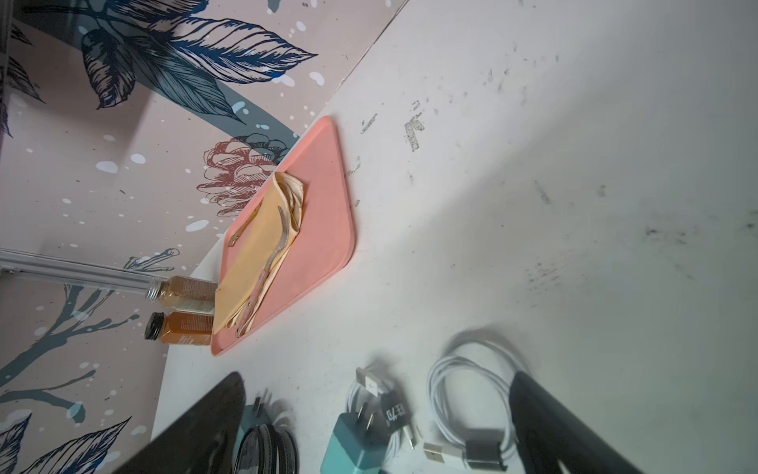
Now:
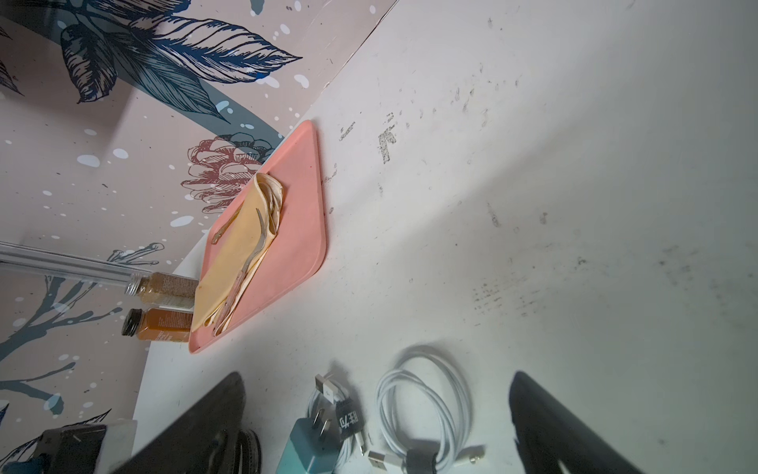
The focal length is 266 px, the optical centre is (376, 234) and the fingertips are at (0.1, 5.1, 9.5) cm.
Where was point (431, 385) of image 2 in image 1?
[492, 369]
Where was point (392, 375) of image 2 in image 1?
[445, 363]
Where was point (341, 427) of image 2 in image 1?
[388, 420]
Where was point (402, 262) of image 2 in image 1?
[441, 248]
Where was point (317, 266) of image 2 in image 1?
[346, 260]
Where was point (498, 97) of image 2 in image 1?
[536, 74]
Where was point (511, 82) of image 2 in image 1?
[551, 57]
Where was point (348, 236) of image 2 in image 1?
[378, 226]
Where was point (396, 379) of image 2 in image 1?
[451, 366]
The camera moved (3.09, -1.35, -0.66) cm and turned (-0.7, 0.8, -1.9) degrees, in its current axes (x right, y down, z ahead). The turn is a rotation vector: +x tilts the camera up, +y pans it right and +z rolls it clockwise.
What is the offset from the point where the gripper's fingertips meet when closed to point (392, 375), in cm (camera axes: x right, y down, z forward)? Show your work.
In image 1: (445, 363)
Lens distortion: small
Corrected for the turn = (445, 363) rotated by (0.7, -0.8, 1.9) degrees = (436, 361)
Parallax in x = 436 − 392 = 44 px
Pixels from centre = 436 − 376 = 60 px
Depth = (focal length × move right − pixels from centre × move ahead) / parallax = (266 × 3.09 − 60 × (-0.66)) / 44 = (821.94 − (-39.6)) / 44 = 861.54 / 44 = 19.6 cm
Right of the camera ≈ 1.2 cm
Down from the camera ≈ 9.7 cm
From the fingertips = (right, down, depth) − fingertips = (1.2, 9.7, 19.6) − (0.1, 5.1, 9.5) = (1.1, 4.6, 10.1) cm
Would the fingertips close on that exact spot? no
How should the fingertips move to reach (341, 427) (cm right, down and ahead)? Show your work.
In image 1: (388, 420)
Lens distortion: small
Corrected for the turn = (388, 420) rotated by (0.7, -0.8, 1.9) degrees = (378, 415)
Parallax in x = 378 − 341 = 37 px
Pixels from centre = 378 − 376 = 2 px
Depth = (focal length × move right − pixels from centre × move ahead) / parallax = (266 × 3.09 − 2 × (-0.66)) / 37 = (821.94 − (-1.32)) / 37 = 823.26 / 37 = 22.3 cm
Right of the camera ≈ -2.9 cm
Down from the camera ≈ 15.2 cm
From the fingertips = (right, down, depth) − fingertips = (-2.9, 15.2, 22.3) − (0.1, 5.1, 9.5) = (-3.0, 10.1, 12.8) cm
Would the fingertips close on that exact spot? no
